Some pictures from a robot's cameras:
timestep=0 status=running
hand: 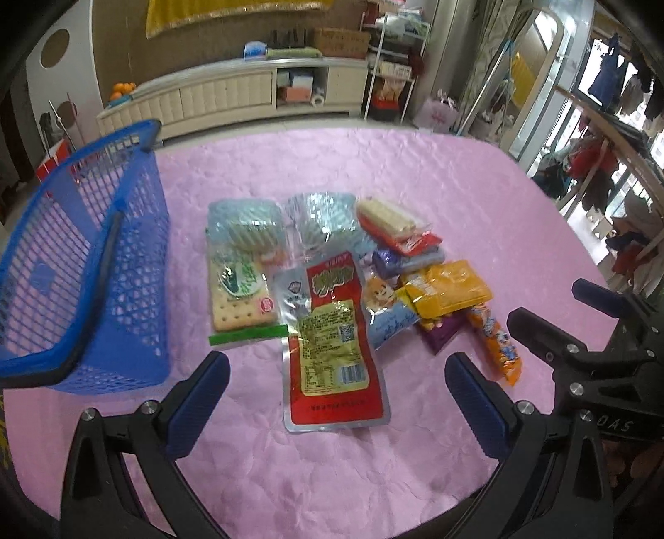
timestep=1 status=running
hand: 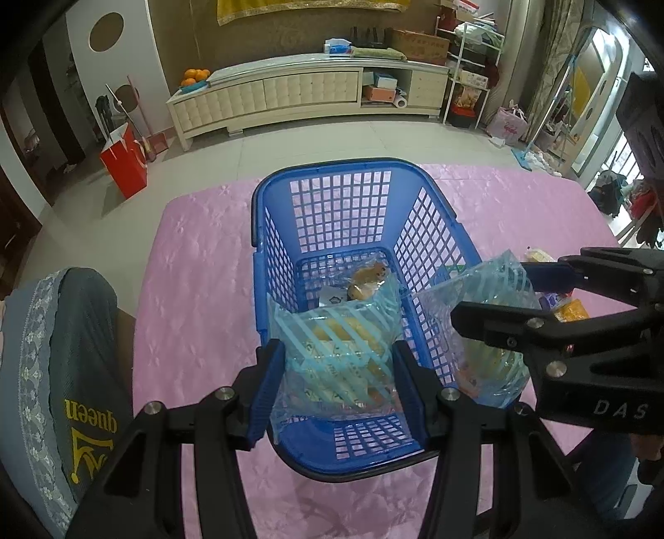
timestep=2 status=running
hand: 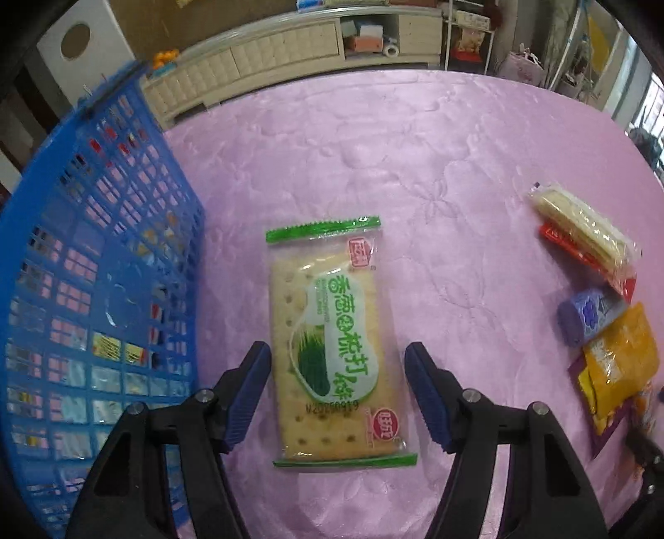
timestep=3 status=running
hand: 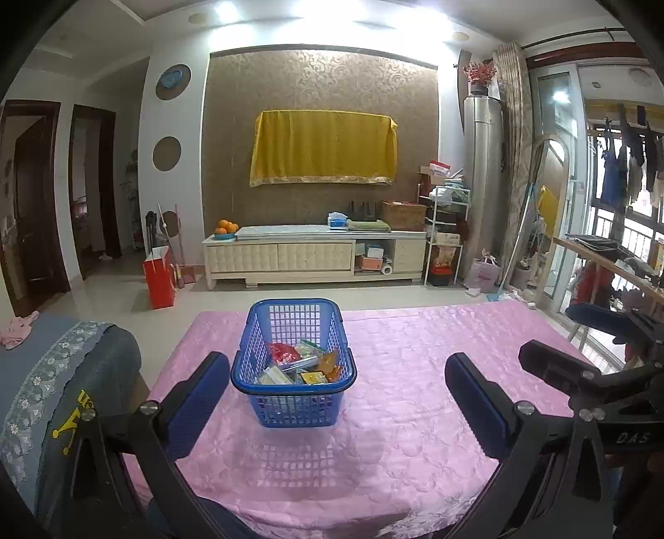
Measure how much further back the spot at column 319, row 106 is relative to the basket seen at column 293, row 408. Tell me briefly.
About 1383 mm further away.
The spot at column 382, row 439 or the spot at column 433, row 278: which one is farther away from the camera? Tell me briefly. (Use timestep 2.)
Farther: the spot at column 433, row 278
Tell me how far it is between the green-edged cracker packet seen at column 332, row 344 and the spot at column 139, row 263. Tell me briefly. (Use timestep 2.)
Somewhere around 98 mm.
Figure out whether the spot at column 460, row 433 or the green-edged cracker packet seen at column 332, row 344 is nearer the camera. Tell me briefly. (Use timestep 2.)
the spot at column 460, row 433
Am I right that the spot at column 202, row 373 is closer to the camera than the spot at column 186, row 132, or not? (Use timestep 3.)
yep
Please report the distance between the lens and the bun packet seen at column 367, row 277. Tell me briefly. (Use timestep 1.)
Approximately 287 mm.
